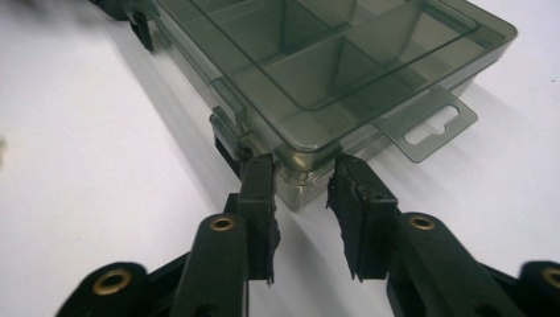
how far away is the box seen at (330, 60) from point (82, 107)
The segment joining point (82, 107) and the box seen at (330, 60) has a length of 14.2 cm.
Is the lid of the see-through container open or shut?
The lid of the see-through container is shut.
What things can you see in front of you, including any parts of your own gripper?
A clear plastic compartment box, black gripper fingers, a white surface
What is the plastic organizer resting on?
The plastic organizer is resting on a white surface.
